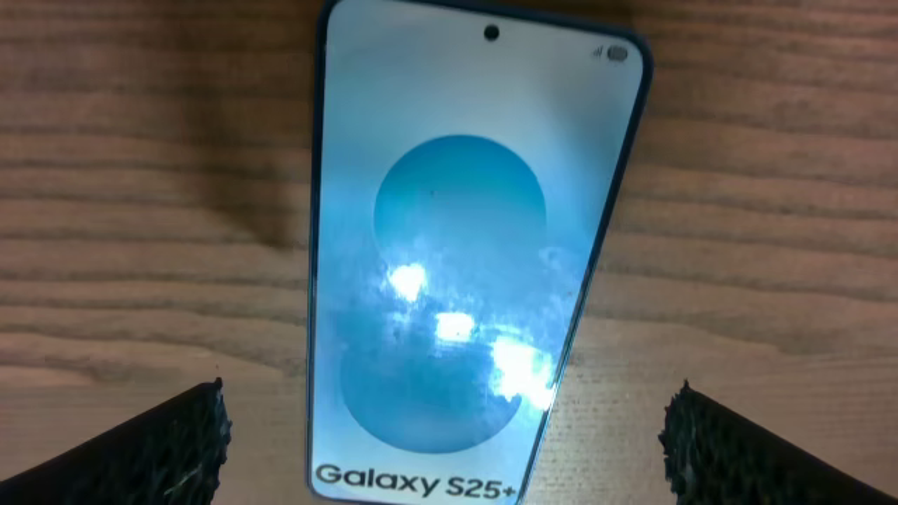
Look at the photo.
For the phone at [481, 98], what's the left/right correction for the gripper, in mm? Leave out the unit. Count right as positive.
7
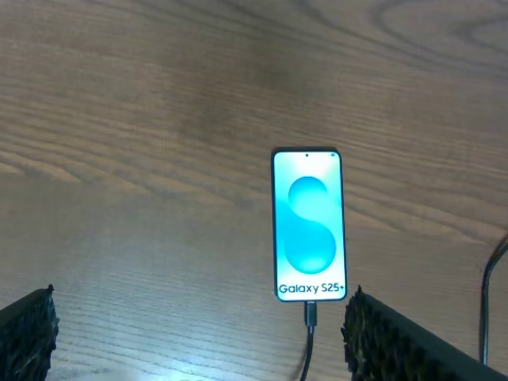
For the phone, what's the left/right correction for the gripper, in mm? Leave out the unit. Use signs: + is right.
110
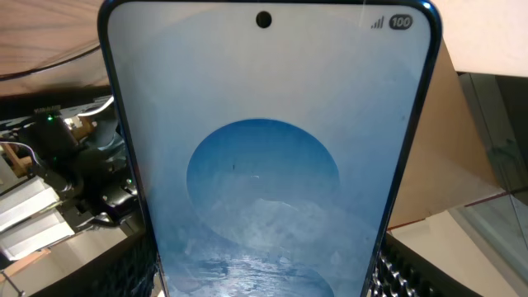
For the phone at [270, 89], what's the left/right correction for the gripper, in mm? Leave out the unit. Positive means right.
2
